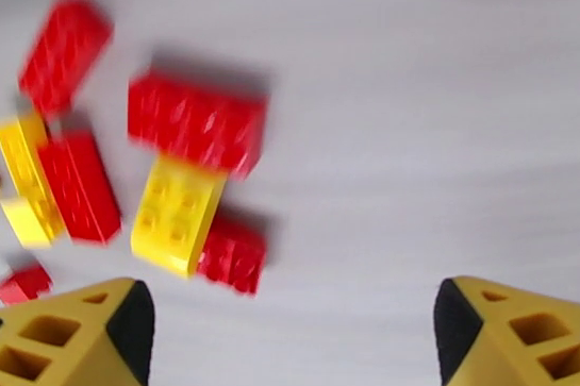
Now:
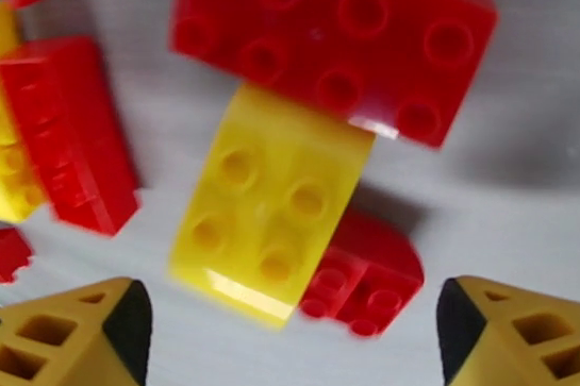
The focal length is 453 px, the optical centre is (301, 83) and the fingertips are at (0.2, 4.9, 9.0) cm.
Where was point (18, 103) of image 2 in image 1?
[48, 171]
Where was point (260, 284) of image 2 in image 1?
[170, 248]
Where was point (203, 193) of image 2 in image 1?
[144, 204]
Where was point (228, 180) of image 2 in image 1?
[154, 196]
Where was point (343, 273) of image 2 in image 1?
[221, 249]
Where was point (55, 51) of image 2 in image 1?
[71, 140]
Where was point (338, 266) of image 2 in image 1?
[218, 245]
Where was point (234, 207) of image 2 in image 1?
[158, 210]
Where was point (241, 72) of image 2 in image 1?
[155, 149]
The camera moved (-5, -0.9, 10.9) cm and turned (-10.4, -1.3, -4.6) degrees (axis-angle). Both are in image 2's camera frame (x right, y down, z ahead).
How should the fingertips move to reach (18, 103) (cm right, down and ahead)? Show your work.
Match in image 1: (48, 171)
Lens distortion: too large to triangulate
Estimated depth ≈ 12.1 cm
Right of the camera ≈ -9.0 cm
Down from the camera ≈ 0.6 cm
From the fingertips = (right, down, depth) - fingertips = (-9.0, 0.6, 12.1) - (0.2, 4.9, 9.0) = (-9.2, -4.3, 3.1) cm
Is that point where the fingertips would close? no
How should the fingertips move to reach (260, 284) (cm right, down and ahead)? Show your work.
Match in image 1: (170, 248)
Lens distortion: too large to triangulate
Estimated depth ≈ 9.0 cm
Right of the camera ≈ -0.9 cm
Down from the camera ≈ 4.4 cm
From the fingertips = (right, down, depth) - fingertips = (-0.9, 4.4, 9.0) - (0.2, 4.9, 9.0) = (-1.1, -0.5, 0.0) cm
Is that point where the fingertips would close? yes
